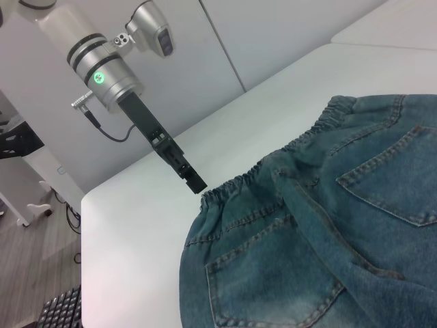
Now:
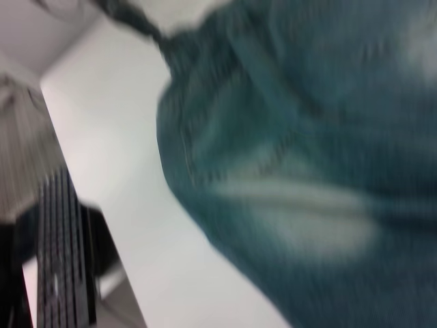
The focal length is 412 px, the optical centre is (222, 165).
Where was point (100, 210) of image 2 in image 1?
out of view
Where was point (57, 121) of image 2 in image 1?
[83, 237]
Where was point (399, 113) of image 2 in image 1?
out of view
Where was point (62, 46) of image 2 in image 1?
[110, 168]
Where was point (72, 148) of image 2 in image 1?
[90, 267]
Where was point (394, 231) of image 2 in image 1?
out of view
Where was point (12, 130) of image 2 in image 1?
[37, 245]
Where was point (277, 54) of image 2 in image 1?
[325, 203]
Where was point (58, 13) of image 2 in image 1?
[115, 138]
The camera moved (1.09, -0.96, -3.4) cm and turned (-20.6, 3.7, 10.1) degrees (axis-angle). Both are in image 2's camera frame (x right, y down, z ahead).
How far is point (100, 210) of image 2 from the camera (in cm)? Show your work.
Same point in image 1: out of view, so can't triangulate
Depth ≈ 49.4 cm
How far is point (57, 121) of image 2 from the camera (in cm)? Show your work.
Same point in image 1: (83, 237)
Lens distortion: small
Without the rotation = (83, 237) rotated by (20.6, -3.7, -10.1) degrees = (56, 114)
Shift in y = 114 - 121 = -7 px, too small to triangulate
Depth ≈ 69.5 cm
